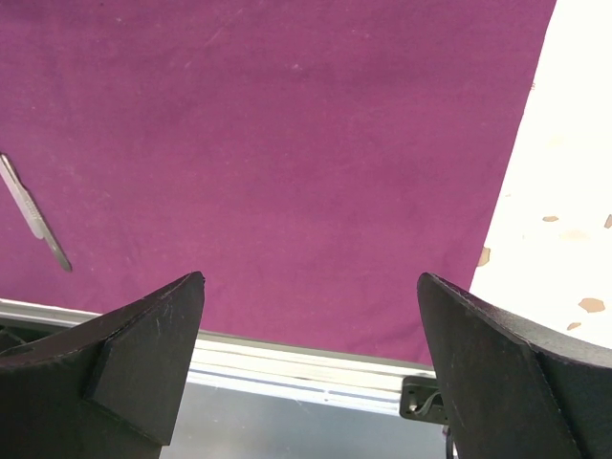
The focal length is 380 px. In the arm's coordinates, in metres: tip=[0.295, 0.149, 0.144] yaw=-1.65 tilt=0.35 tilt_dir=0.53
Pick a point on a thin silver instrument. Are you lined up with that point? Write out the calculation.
Thin silver instrument: at (22, 196)
Spot straight below the gripper: (352, 154)
Offset right in the image: about -0.309 m
Offset up in the image: about -0.066 m
Image right, in the arm's axes = (cos(yaw), sin(yaw)) = (cos(-1.65), sin(-1.65)) = (-0.079, -0.997)
Image up, in the arm's axes = (-sin(yaw), cos(yaw)) = (0.997, -0.079)
Move = offset right * image right + offset up * image up = -0.309 * (-0.079, -0.997) + (-0.066) * (0.997, -0.079) = (-0.041, 0.313) m
Goal = tip + move = (0.295, 0.149) + (-0.041, 0.313) = (0.254, 0.462) m
Distance to move = sqrt((-0.041)^2 + 0.313^2) = 0.316 m
Lined up (within 0.02 m)? 0.316 >= 0.02, so no
